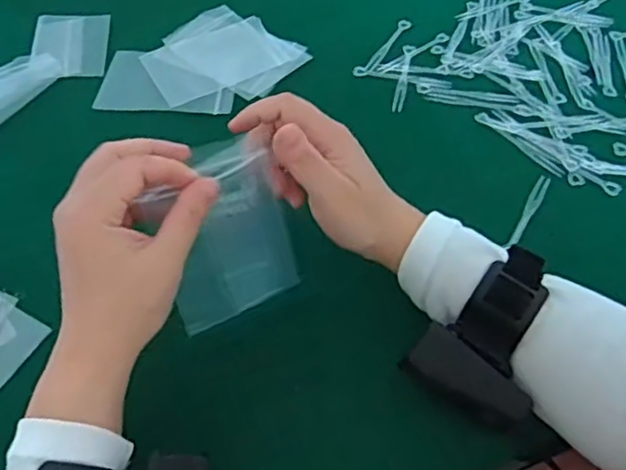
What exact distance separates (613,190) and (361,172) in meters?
0.226

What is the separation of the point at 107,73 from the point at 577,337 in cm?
43.7

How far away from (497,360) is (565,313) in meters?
0.046

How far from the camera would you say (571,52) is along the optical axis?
1.928ft

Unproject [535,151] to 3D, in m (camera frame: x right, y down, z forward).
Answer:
(0.175, -0.068, 0.514)

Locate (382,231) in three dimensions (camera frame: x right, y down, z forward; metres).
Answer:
(0.041, -0.004, 0.387)

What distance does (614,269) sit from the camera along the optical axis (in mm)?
510

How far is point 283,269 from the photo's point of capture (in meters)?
0.436

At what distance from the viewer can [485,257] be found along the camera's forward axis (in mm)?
379

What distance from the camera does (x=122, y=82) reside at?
0.558 metres

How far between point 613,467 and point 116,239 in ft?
0.947

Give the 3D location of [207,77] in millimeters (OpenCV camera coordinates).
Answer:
(-95, -142, 563)

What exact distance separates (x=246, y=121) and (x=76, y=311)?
15.1 centimetres

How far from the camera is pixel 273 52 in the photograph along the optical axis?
57.6 cm

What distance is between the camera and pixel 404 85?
0.560 metres

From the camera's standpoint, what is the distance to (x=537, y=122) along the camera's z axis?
21.00 inches

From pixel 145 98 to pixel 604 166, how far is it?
0.378 metres

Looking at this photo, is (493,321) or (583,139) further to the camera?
(583,139)

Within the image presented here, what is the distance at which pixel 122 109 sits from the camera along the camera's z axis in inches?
21.29
